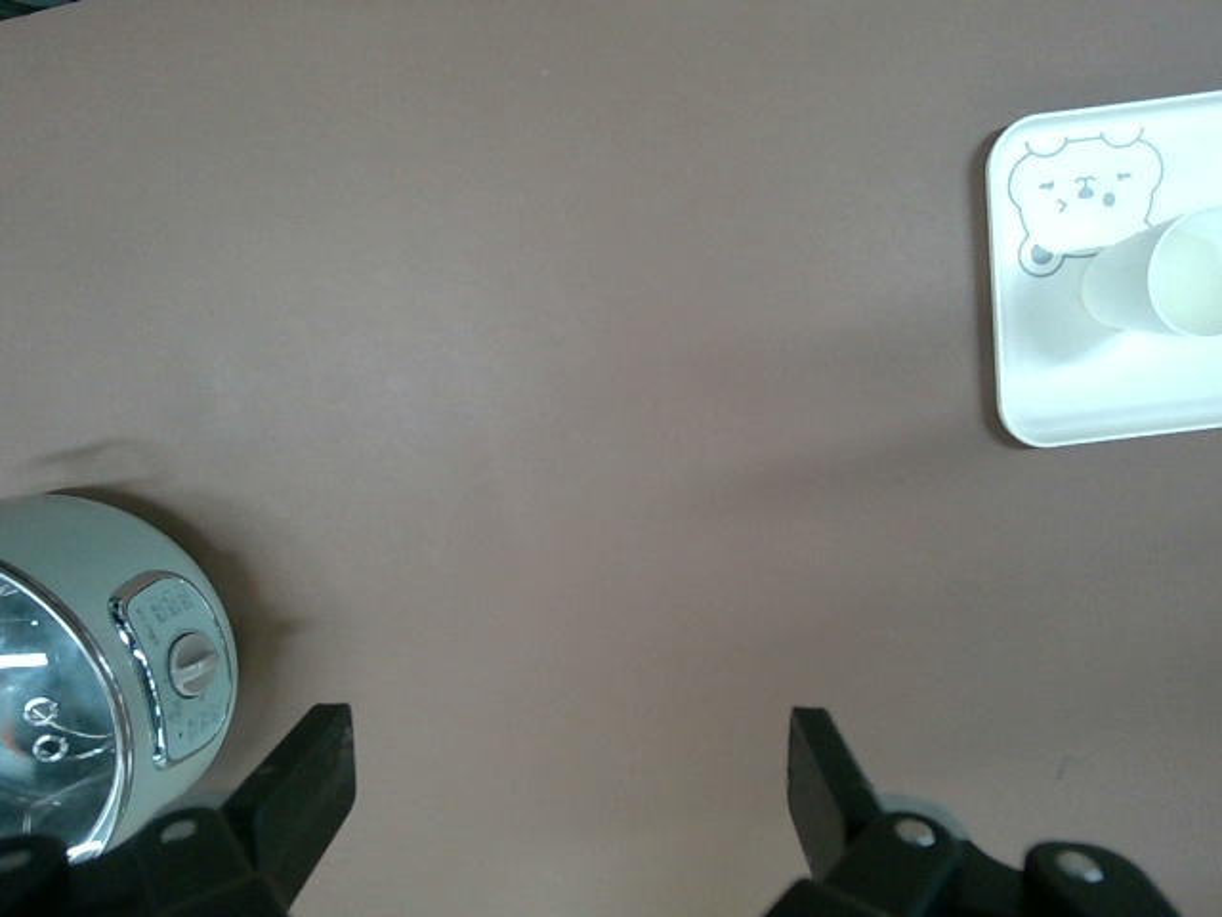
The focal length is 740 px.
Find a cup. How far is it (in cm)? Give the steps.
Position in the image: (1156, 287)
Edges: (1151, 230), (1151, 331)
Apparent span = 331 - 230 = 101 px
Actual span: about 5.9 cm
Depth = focal length * actual span / apparent span = 740 * 5.9 / 101 = 43.2 cm
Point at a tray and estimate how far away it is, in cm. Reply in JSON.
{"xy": [1108, 392], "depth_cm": 51.5}
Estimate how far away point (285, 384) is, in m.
0.528
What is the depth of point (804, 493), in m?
0.531
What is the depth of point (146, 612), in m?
0.451
